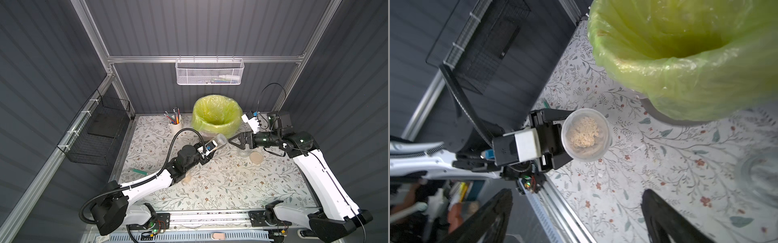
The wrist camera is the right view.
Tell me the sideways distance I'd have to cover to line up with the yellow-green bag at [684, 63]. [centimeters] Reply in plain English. Taken left-right from the claw, the yellow-green bag at [684, 63] is located 10 cm right.
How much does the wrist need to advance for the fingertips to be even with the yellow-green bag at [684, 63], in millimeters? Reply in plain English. The along-axis distance from the fingertips to the yellow-green bag at [684, 63] works out to 79 mm.
